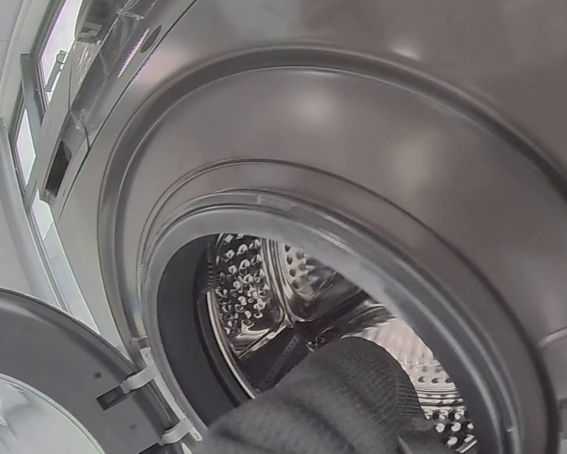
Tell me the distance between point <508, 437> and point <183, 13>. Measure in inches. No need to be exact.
11 in
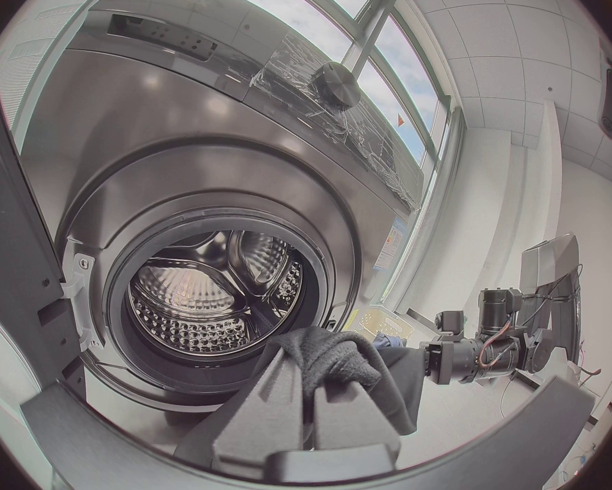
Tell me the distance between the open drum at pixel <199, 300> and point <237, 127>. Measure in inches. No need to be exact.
20 in
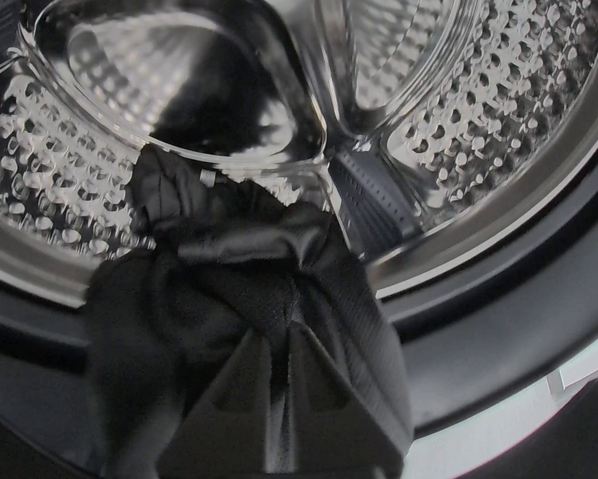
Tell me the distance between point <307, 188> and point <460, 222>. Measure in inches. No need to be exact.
8 in
